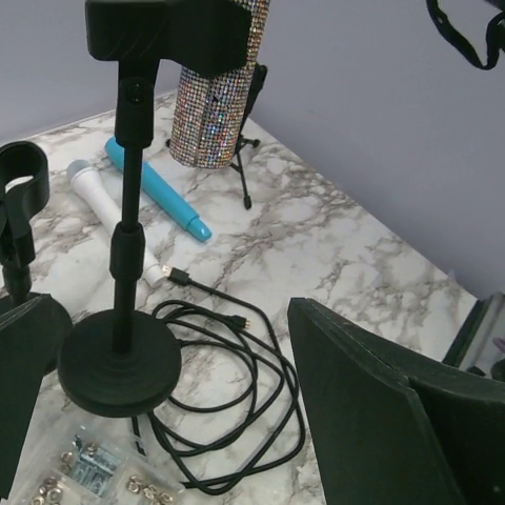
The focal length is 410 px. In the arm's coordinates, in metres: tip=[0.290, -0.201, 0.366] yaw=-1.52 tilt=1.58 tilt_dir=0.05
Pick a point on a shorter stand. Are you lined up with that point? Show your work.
Shorter stand: at (11, 200)
Where the gripper would land, going straight down: (100, 496)
Gap right in the picture ≈ -0.104 m
Gap up in the picture ≈ 0.145 m
Picture right, in the arm's axes = (cos(yaw), sin(yaw)) = (cos(-1.52), sin(-1.52)) = (0.051, -0.999)
Picture up, in the arm's axes = (-sin(yaw), cos(yaw)) = (0.999, 0.051)
Move = gap right × picture right + gap up × picture up = -0.104 × (0.051, -0.999) + 0.145 × (0.999, 0.051) = (0.140, 0.111) m
Target = tip + move = (0.290, -0.201) + (0.140, 0.111) = (0.430, -0.090) m
Distance to move = √(0.140² + 0.111²) = 0.179 m
Lined up (within 0.02 m)? 0.179 ≥ 0.02, so no
